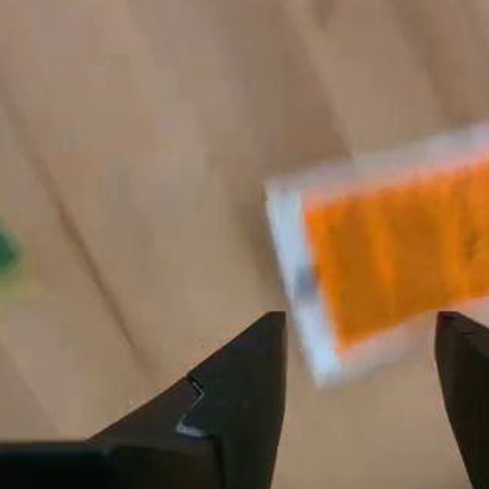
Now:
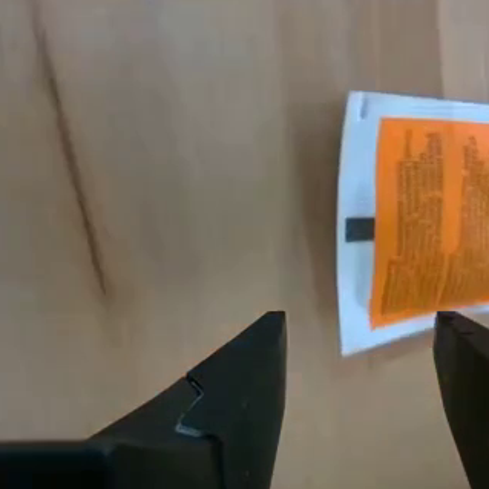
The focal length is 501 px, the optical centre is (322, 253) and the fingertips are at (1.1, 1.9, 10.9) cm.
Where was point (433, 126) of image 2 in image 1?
[347, 185]
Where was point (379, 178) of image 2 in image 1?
[311, 235]
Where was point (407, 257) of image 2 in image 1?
[356, 287]
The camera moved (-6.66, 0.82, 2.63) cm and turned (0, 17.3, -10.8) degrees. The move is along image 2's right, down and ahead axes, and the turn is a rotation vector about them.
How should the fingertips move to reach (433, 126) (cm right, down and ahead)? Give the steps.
Match in image 1: (347, 185)
Lens distortion: small
With the camera's turn undone = (347, 185) rotated by (0, -17.3, 10.8) degrees = (207, 175)
Disparity in x = 207 − 433 = -226 px
Pixels from centre = 207 − 322 = -115 px
Depth = (focal length × move right − pixels from centre × move ahead) / disparity = (501 × (-6.66) − (-115) × 2.63) / (-226) = (-3336.66 − (-302.45)) / (-226) = -3034.21 / (-226) = 13.4 cm
Right of the camera = (x − centre x) × depth / focal length = (433 − 322) × 13.4 / 501 = 3.0 cm
Down from the camera = (y − centre y) × depth / focal length = (126 − 253) × 13.4 / 501 = -3.4 cm
Offset = (right, down, depth) − fingertips = (3.0, -3.4, 13.4) − (1.1, 1.9, 10.9) = (1.9, -5.3, 2.5) cm
Would closing now pinch that exact spot? no
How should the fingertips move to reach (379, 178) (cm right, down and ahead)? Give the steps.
Match in image 1: (311, 235)
Lens distortion: small
With the camera's turn undone = (311, 235) rotated by (0, -17.3, 10.8) degrees = (159, 217)
Disparity in x = 159 − 379 = -220 px
Pixels from centre = 159 − 322 = -163 px
Depth = (focal length × move right − pixels from centre × move ahead) / disparity = (501 × (-6.66) − (-163) × 2.63) / (-220) = (-3336.66 − (-428.69)) / (-220) = -2907.97 / (-220) = 13.2 cm
Right of the camera = (x − centre x) × depth / focal length = (379 − 322) × 13.2 / 501 = 1.5 cm
Down from the camera = (y − centre y) × depth / focal length = (178 − 253) × 13.2 / 501 = -2.0 cm
Offset = (right, down, depth) − fingertips = (1.5, -2.0, 13.2) − (1.1, 1.9, 10.9) = (0.4, -3.9, 2.3) cm
Would closing now pinch that exact spot? no
